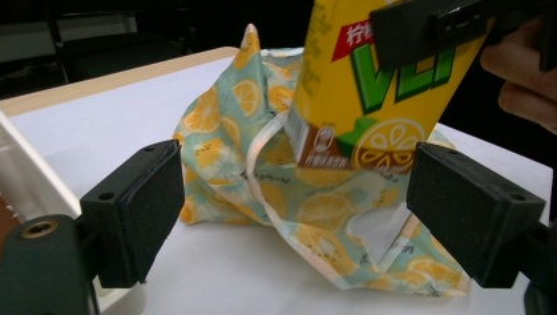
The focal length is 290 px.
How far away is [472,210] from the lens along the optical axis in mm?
75

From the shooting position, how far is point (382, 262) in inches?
8.98

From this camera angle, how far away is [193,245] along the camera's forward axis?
225mm

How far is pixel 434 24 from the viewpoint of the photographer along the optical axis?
10.4 centimetres

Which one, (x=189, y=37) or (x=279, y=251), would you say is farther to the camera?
(x=189, y=37)

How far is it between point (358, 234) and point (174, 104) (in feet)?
0.947

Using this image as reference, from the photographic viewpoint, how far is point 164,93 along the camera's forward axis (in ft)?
1.329

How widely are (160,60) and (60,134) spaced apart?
828 mm

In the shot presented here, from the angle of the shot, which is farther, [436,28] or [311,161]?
[311,161]

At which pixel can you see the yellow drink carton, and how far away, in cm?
(368,97), 12.5 cm

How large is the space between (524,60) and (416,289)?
15.1cm

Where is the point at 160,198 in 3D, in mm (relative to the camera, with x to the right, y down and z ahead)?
(-34, 12, 82)

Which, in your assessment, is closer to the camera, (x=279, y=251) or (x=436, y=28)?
(x=436, y=28)

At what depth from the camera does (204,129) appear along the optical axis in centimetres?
22.1

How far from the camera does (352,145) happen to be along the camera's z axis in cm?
13.8

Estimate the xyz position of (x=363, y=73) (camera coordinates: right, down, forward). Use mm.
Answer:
(35, -35, 119)

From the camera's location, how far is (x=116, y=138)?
1.043ft

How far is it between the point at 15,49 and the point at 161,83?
4.504 feet
